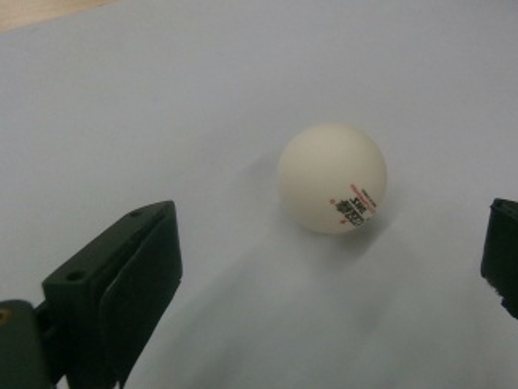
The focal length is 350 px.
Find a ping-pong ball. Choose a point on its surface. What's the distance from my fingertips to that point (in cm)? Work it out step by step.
Where the fingertips would meet: pixel (326, 217), depth: about 11.4 cm
Ping-pong ball: pixel (332, 166), depth: about 11.2 cm
Forward = object depth - fingertip depth = 11.2 - 11.4 = -0.2 cm
Right of the fingertips: about 0.2 cm
Down from the fingertips: about -1.7 cm
Straight-line distance = sqrt(forward^2 + right^2 + down^2) = sqrt((-0.2)^2 + 0.2^2 + (-1.7)^2) = 1.7 cm
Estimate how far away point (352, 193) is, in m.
0.111
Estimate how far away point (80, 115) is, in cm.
16.6
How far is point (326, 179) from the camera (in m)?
0.112
